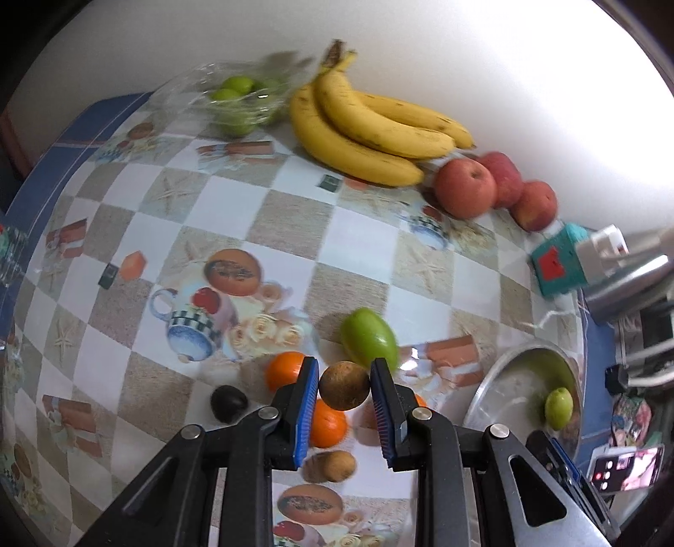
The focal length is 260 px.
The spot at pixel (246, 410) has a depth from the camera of 157 millimeters.
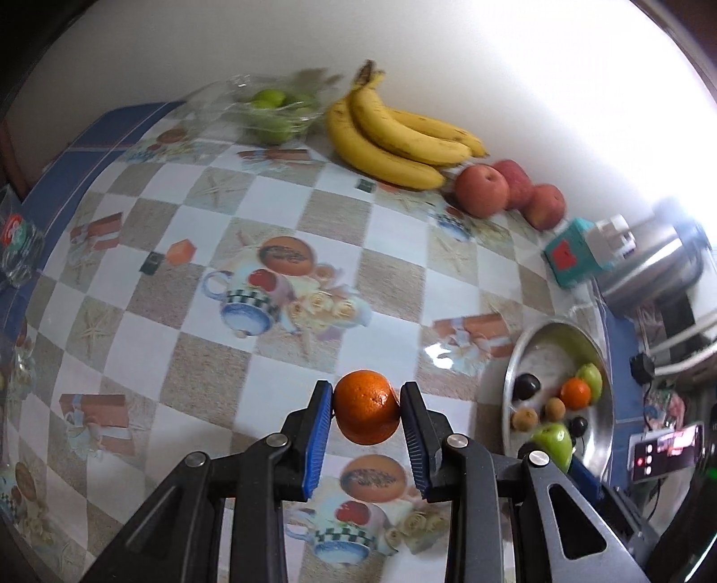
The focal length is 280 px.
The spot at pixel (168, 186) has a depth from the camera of 226 millimeters.
